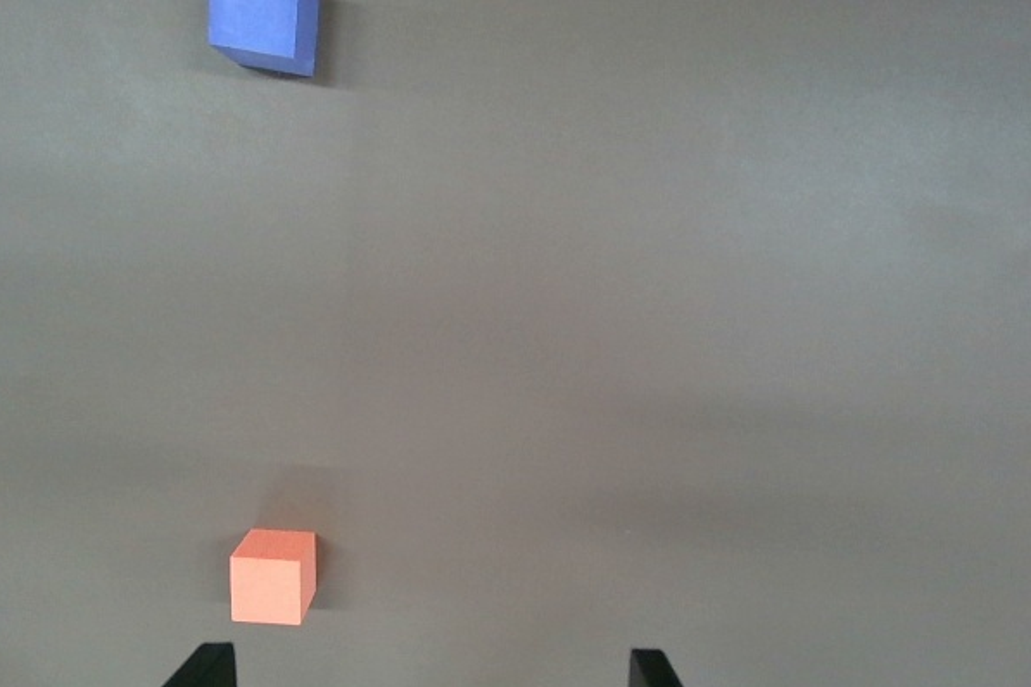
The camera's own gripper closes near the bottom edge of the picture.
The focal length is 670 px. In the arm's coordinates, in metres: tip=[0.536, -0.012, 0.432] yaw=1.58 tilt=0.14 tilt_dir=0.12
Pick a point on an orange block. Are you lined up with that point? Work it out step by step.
Orange block: at (273, 575)
Where the gripper would land: (457, 360)
Error right in the image ≈ -0.161 m
Error up in the image ≈ -0.176 m
Image right, in the arm's axes = (cos(yaw), sin(yaw)) = (cos(1.58), sin(1.58)) = (-0.009, 1.000)
Image up, in the arm's axes = (-sin(yaw), cos(yaw)) = (-1.000, -0.009)
Move = error right · image right + error up · image up = -0.161 · (-0.009, 1.000) + (-0.176) · (-1.000, -0.009) = (0.177, -0.159) m
Goal = tip + move = (0.536, -0.012) + (0.177, -0.159) = (0.713, -0.171) m
Length of the move = √(0.177² + (-0.159)²) = 0.238 m
Lined up (within 0.02 m)? 0.238 ≥ 0.02, so no
